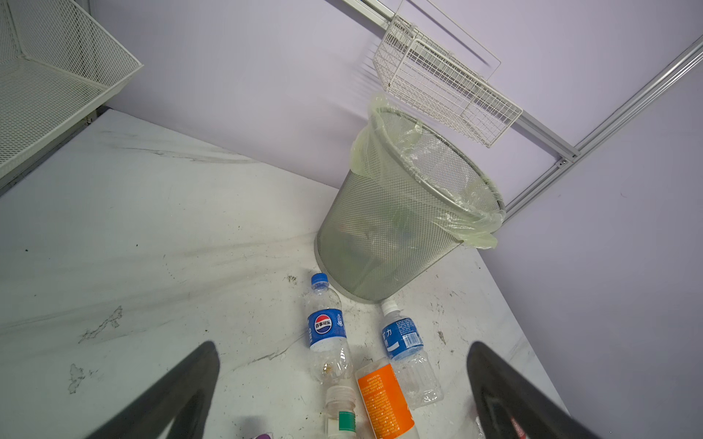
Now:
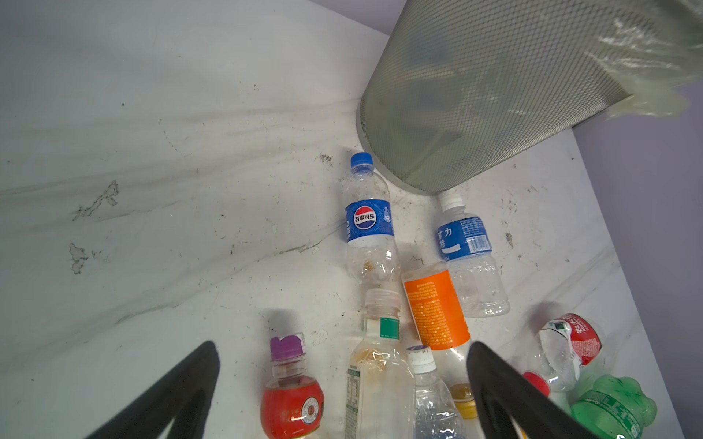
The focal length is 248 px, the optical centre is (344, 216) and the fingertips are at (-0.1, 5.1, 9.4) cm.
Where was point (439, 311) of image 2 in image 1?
[386, 401]
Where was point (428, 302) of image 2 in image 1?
[377, 394]
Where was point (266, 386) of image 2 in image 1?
out of view
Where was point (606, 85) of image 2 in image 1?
[449, 235]
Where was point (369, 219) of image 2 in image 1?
[326, 325]
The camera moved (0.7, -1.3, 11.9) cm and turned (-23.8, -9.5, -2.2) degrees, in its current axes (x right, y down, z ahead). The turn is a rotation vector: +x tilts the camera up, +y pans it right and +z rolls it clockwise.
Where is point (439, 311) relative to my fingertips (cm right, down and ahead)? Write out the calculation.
Match in image 1: (386, 401)
Lens distortion: small, but non-square pixels can throw off triangulation
Depth by eye ≈ 28.1 cm
Right of the camera ≈ 10.8 cm
Down from the camera ≈ 10.2 cm
Offset = (right, down, depth) - fingertips = (10.8, 10.2, 28.1) - (-0.1, 5.1, 9.4) = (10.9, 5.1, 18.7) cm
Between the fingers? no
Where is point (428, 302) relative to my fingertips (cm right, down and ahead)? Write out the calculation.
Match in image 1: (377, 394)
Lens distortion: small, but non-square pixels can throw off triangulation
Depth by eye ≈ 28.6 cm
Right of the camera ≈ 9.7 cm
Down from the camera ≈ 9.3 cm
Offset = (right, down, depth) - fingertips = (9.7, 9.3, 28.6) - (-0.1, 5.1, 9.4) = (9.8, 4.2, 19.2) cm
Between the fingers? no
